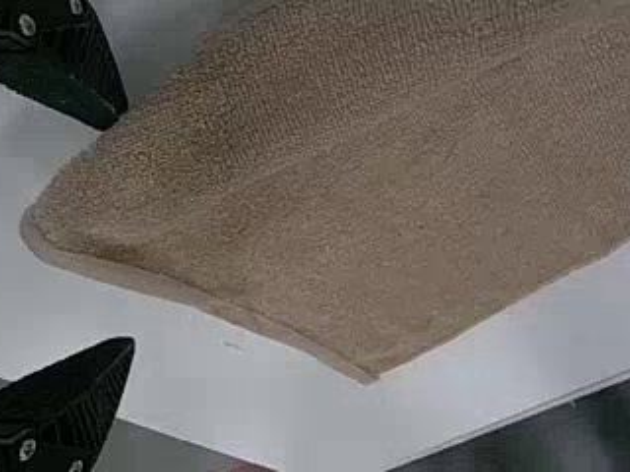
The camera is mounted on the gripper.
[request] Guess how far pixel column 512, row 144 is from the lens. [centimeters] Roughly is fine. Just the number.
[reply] 23
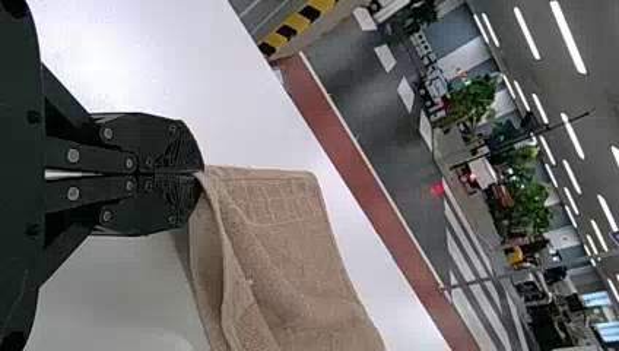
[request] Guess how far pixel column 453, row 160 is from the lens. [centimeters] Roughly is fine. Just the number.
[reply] 700
